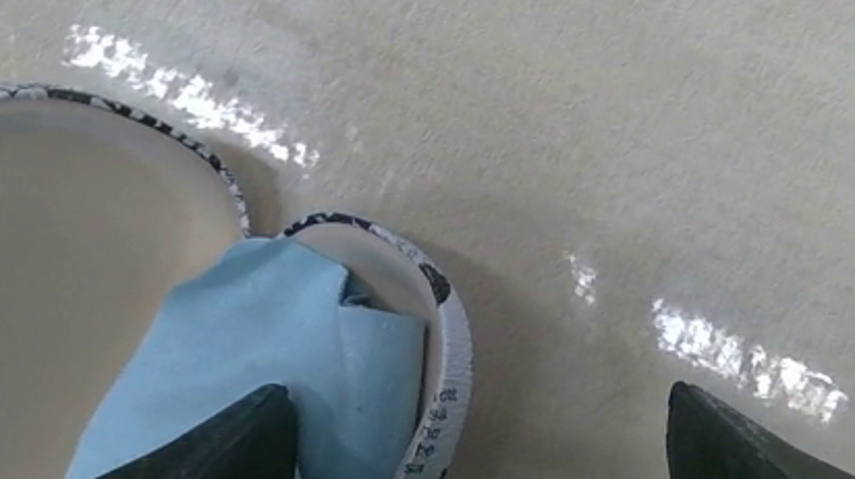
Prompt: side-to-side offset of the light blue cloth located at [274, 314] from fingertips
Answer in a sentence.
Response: Taken left-right from the claw, the light blue cloth is located 3.9 cm to the left.

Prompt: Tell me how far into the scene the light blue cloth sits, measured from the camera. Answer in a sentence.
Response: The distance from the camera to the light blue cloth is 15.4 cm.

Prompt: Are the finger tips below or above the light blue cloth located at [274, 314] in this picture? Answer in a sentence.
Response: In the picture, the finger tips are below the light blue cloth located at [274, 314].

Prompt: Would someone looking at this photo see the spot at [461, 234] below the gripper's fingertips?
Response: No.

